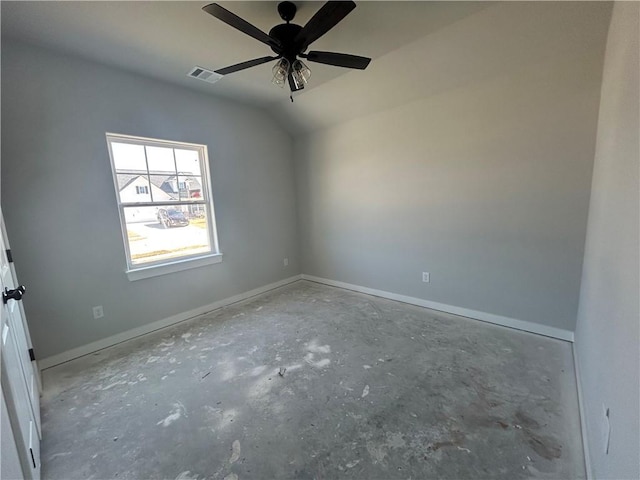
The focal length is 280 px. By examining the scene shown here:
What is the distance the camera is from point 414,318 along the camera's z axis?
10.2 ft

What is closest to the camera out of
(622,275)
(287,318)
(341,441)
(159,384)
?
(622,275)

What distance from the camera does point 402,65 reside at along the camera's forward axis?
107 inches

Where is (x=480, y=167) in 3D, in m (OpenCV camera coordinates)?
(1.62, -0.73, 2.82)

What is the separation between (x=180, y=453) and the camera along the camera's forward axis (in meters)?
1.56

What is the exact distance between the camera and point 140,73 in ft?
9.14

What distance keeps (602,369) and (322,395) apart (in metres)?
1.53

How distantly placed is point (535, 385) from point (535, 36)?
2.61 metres

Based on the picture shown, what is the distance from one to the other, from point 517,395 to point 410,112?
2.86 m

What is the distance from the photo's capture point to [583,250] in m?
2.37

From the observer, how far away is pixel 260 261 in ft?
13.6

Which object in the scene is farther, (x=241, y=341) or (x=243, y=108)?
(x=243, y=108)

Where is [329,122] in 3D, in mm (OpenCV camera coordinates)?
(132, -1635, 3885)

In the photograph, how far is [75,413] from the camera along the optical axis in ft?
6.20

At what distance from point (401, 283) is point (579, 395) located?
1951 millimetres

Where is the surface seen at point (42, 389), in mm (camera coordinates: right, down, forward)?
(-2124, 1144, 2137)

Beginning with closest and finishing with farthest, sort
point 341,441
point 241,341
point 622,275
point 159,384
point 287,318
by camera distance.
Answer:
point 622,275, point 341,441, point 159,384, point 241,341, point 287,318

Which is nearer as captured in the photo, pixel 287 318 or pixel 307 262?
pixel 287 318

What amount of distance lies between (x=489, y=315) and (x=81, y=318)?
403 cm

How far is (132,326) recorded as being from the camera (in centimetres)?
292

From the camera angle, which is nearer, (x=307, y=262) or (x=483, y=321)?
(x=483, y=321)

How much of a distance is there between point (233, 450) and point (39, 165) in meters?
2.71

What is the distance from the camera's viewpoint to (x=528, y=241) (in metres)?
2.63
